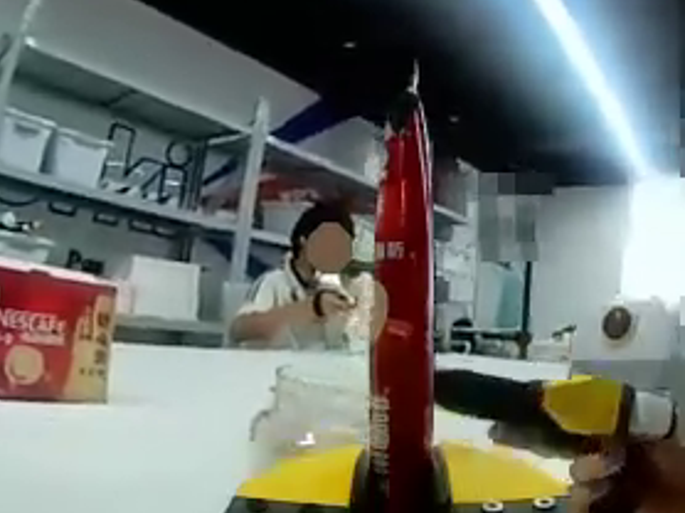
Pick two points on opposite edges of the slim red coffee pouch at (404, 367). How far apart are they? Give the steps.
True span ≈ 1.3 cm
Edges: (373, 366), (435, 368)
Span in the image = √((435 - 373)² + (368 - 366)²) = 62 px
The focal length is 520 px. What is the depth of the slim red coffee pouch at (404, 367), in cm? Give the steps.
Depth = focal length · true span / span in the image = 520 · 1.3 / 62 = 10.9 cm
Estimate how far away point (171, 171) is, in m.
3.040
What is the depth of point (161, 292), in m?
2.419
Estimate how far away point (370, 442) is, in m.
0.100
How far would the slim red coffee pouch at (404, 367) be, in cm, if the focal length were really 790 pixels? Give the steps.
Depth = focal length · true span / span in the image = 790 · 1.3 / 62 = 16.6 cm
